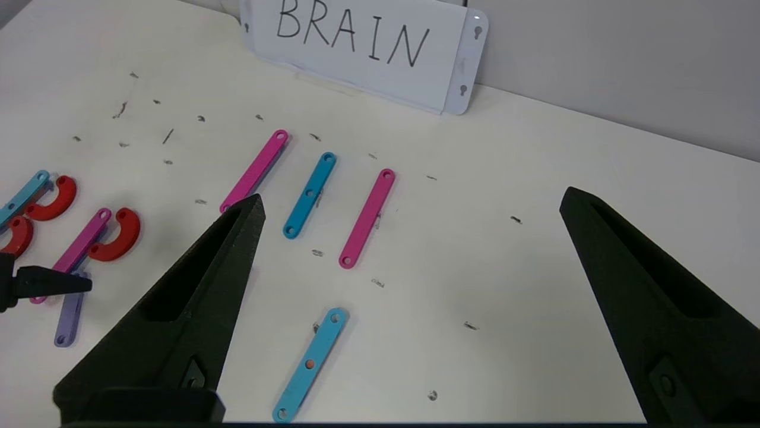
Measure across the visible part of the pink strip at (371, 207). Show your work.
Real size ≈ 12.9 cm
Endpoints: (344, 267), (390, 169)
Size in pixels = √((390 − 344)² + (267 − 169)²) = 108 px
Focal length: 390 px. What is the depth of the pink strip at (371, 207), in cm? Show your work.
Depth = focal length × real size ÷ size in pixels = 390 × 12.9 ÷ 108 = 46.6 cm
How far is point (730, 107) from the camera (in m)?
0.389
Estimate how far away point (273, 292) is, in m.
0.422
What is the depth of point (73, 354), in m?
0.416
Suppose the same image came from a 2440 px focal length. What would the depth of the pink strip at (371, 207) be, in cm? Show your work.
Depth = focal length × real size ÷ size in pixels = 2440 × 12.9 ÷ 108 = 291.4 cm
